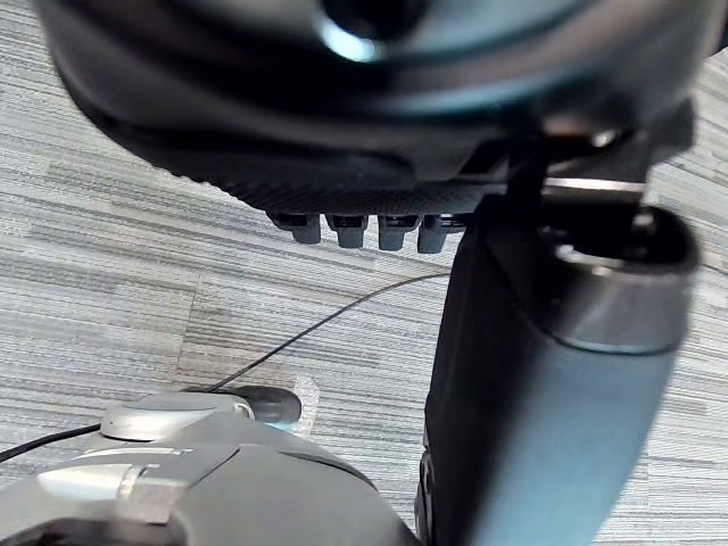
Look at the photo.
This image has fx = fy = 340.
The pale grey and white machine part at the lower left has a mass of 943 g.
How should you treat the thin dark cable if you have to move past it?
Avoid snagging or pulling it.
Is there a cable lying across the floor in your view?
Yes, a thin dark one.
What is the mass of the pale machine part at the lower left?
Its mass is 943 g.
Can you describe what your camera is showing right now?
Black and grey robotic-looking parts fill much of the view, with a pale grey and white machine part at the lower left and a thin dark cable running over a streaky grey floor.
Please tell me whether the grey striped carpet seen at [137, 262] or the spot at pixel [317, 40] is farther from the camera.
grey striped carpet seen at [137, 262]
